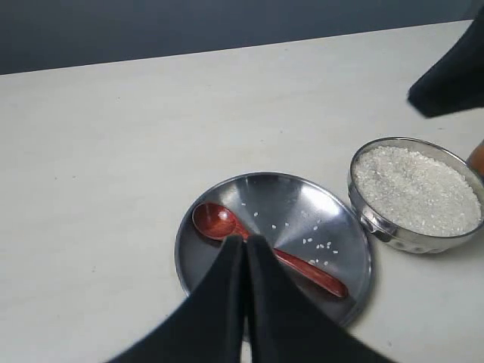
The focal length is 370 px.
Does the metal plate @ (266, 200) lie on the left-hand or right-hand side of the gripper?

The answer is right.

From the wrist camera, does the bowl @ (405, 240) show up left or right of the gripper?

Confirmed: right.

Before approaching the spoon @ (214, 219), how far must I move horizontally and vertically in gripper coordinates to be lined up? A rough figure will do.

To line the gripper up with the spoon @ (214, 219) in its own frame, it should move 3 centimeters to the left and 13 centimeters down.

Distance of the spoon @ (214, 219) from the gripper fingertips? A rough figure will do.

30 centimeters away.

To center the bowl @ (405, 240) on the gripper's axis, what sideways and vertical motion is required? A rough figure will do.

Aligning the claw with the bowl @ (405, 240) in the gripper's frame takes 16 centimeters to the right and 12 centimeters down.

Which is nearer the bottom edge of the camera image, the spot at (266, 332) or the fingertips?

The spot at (266, 332) is nearer the bottom of the camera image than the fingertips.

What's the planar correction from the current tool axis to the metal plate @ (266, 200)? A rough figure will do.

Shift 3 centimeters to the right and 12 centimeters down.

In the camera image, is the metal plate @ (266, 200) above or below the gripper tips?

The metal plate @ (266, 200) appears above the gripper tips in the camera image.

